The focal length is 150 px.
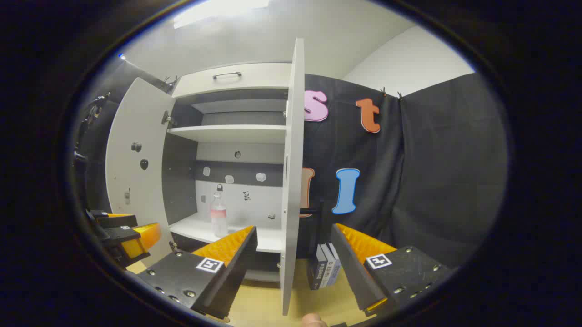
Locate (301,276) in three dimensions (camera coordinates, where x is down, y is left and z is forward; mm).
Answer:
(684, -52, 588)

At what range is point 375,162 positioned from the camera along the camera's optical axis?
79.6cm

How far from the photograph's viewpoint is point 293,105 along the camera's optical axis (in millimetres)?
168

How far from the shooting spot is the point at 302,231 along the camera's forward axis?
79.2 cm

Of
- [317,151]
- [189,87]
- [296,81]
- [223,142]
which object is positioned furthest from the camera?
[317,151]

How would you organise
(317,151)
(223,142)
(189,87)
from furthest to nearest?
1. (317,151)
2. (223,142)
3. (189,87)

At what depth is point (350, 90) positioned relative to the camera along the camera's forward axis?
0.820m

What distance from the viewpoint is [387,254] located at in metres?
0.065

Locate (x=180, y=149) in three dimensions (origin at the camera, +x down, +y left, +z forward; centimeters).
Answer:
(-9.1, 51.2, 52.6)

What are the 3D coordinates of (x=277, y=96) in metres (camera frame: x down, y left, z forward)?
(-0.315, 0.060, 0.520)

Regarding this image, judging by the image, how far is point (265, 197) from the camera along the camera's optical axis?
705 millimetres

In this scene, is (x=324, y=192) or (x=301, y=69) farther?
(x=324, y=192)

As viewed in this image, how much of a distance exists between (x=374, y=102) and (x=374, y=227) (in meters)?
0.970

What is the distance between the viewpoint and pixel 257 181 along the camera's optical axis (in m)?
0.704

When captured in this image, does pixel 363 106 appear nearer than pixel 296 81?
No

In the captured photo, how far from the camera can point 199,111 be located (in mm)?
622

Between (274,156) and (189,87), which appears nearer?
(189,87)

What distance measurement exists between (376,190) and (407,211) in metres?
0.267

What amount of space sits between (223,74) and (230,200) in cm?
66.8

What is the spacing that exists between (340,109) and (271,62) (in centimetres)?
52.6

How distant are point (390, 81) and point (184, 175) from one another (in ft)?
6.072

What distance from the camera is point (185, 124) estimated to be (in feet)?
1.739

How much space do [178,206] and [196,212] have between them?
0.565 feet
